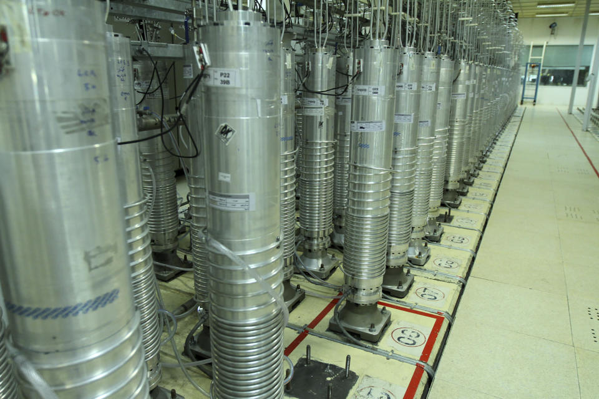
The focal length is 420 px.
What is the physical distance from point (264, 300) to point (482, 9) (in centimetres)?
619

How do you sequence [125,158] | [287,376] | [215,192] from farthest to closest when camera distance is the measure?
1. [287,376]
2. [125,158]
3. [215,192]

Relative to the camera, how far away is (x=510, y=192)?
237 inches

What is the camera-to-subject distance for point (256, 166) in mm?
1433

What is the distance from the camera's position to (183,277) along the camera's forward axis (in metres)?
3.48

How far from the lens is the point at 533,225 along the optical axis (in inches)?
188

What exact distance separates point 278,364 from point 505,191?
214 inches

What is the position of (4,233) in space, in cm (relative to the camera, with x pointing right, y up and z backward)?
(-59, -7, -84)

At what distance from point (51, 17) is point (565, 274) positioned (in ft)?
13.6

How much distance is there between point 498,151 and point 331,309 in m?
7.36

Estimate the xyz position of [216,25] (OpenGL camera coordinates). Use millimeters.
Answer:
(-261, 549, -1328)

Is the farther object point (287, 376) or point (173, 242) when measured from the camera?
point (173, 242)

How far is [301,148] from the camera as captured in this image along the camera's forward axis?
138 inches

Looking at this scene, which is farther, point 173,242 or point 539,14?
point 539,14

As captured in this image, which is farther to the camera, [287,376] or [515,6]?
[515,6]

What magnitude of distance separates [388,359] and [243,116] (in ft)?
5.79

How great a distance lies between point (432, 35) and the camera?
153 inches

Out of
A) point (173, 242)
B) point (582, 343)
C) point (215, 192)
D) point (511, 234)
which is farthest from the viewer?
point (511, 234)

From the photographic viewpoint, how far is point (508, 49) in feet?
33.4

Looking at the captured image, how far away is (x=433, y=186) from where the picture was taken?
4.27 metres

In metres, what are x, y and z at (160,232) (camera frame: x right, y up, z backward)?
(-1.15, -0.27, -3.46)

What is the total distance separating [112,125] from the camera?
3.11 ft

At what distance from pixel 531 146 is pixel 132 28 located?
28.2 ft
